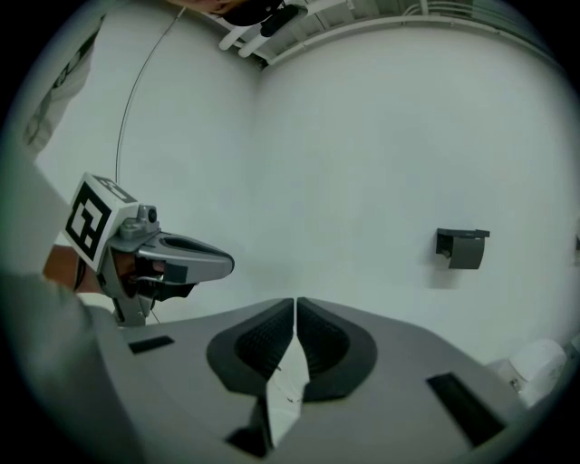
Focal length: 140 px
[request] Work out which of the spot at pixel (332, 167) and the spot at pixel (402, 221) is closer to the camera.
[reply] the spot at pixel (402, 221)
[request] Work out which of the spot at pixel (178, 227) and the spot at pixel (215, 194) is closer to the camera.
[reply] the spot at pixel (178, 227)
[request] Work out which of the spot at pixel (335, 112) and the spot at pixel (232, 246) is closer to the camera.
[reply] the spot at pixel (335, 112)
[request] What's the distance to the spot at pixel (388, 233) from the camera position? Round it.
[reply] 19 inches
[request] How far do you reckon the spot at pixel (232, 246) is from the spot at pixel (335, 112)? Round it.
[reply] 38 inches
